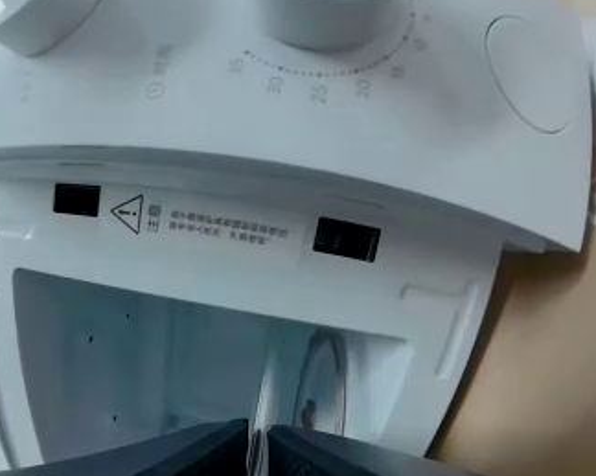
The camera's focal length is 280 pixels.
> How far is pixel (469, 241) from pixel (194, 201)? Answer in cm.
~9.6cm
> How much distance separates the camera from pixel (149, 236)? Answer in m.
~0.085m
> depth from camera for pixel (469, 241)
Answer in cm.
~9.6cm
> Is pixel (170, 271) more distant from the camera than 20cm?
No
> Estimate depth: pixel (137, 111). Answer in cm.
~5.4cm
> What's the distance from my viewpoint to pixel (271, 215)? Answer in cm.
~8.8cm
